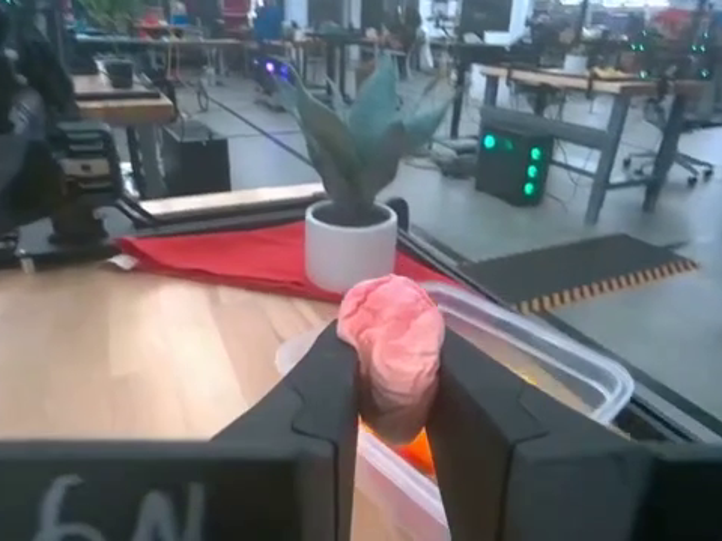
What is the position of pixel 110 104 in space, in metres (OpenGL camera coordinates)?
(-0.872, 0.579, -1.650)

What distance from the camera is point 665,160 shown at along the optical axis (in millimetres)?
3274

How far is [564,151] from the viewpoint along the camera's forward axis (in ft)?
11.559

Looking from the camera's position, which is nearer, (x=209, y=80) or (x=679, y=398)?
(x=679, y=398)

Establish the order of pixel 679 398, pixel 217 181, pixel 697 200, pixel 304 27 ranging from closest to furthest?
pixel 679 398 → pixel 217 181 → pixel 697 200 → pixel 304 27

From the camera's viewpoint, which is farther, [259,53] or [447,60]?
[259,53]

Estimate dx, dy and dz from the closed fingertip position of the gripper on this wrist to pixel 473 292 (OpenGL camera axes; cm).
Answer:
(10.6, -0.4, -38.5)

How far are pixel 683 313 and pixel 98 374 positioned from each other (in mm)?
2404

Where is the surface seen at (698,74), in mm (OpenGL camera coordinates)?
(2027, 1181, -2989)

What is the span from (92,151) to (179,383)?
189 millimetres

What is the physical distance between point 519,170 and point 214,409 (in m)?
3.302

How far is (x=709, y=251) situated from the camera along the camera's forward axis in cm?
277.1

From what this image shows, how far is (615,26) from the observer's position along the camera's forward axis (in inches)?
135.25

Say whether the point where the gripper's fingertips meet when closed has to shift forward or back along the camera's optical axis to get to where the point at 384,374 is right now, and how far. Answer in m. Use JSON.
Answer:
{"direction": "back", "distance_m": 0.021}

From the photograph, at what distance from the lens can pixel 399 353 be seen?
89mm

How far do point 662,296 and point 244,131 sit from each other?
142.19 inches

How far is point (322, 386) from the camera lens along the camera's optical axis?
0.233ft

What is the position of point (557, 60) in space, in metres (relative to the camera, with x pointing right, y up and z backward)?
(1.324, 1.420, -3.330)

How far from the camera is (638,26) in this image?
3393mm

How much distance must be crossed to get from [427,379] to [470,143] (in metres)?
4.156

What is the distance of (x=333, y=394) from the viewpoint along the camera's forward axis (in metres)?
0.069

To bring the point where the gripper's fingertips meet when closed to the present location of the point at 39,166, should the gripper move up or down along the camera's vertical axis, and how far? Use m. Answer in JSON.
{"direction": "up", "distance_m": 0.085}

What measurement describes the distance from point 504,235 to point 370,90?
255.9 cm

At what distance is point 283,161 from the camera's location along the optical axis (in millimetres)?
3668

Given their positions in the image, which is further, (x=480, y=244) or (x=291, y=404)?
(x=480, y=244)

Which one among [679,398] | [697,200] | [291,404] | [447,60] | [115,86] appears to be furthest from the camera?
[447,60]

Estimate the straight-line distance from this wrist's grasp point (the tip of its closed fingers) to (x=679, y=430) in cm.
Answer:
32.0
